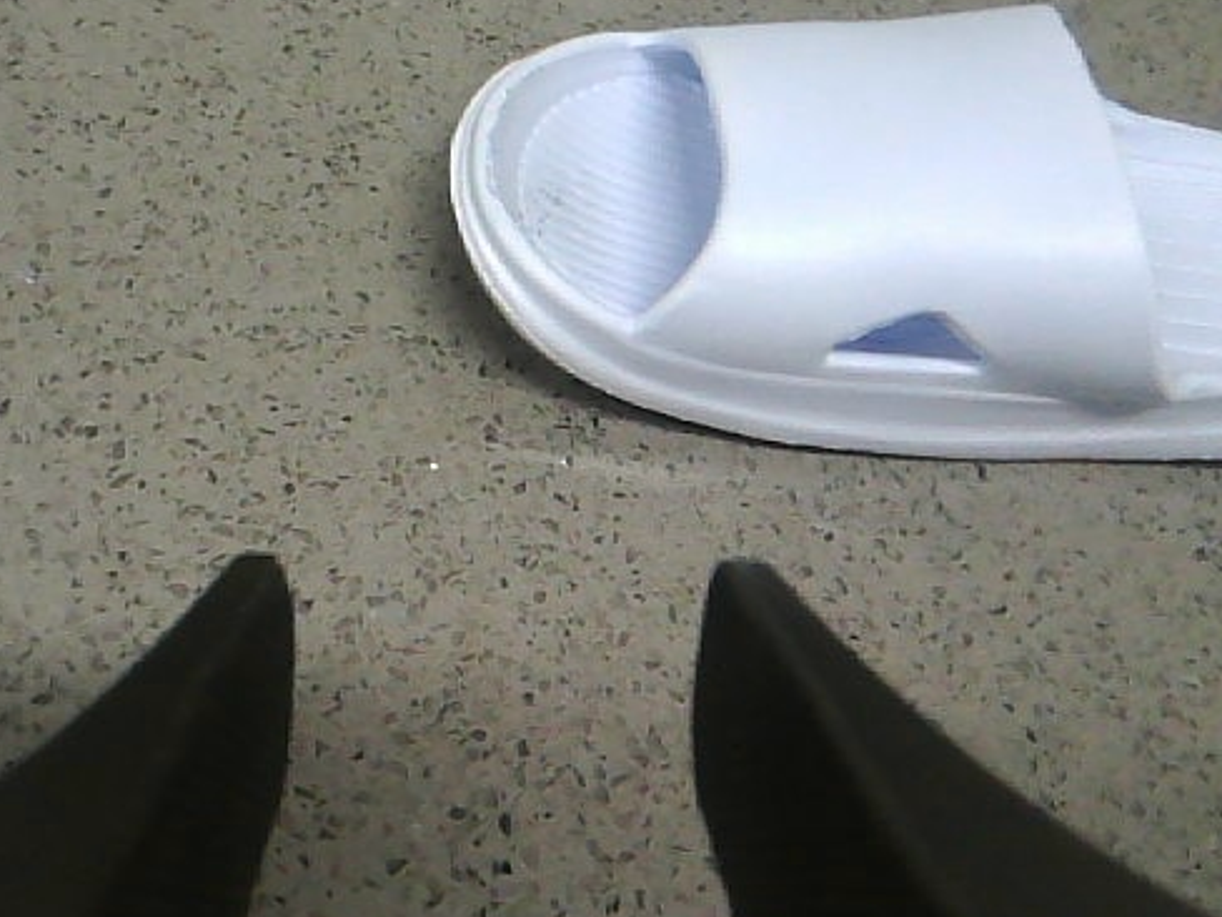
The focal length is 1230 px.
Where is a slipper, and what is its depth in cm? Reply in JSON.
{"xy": [870, 236], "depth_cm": 22.7}
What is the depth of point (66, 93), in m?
0.264
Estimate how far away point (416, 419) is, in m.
0.238
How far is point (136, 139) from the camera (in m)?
0.261
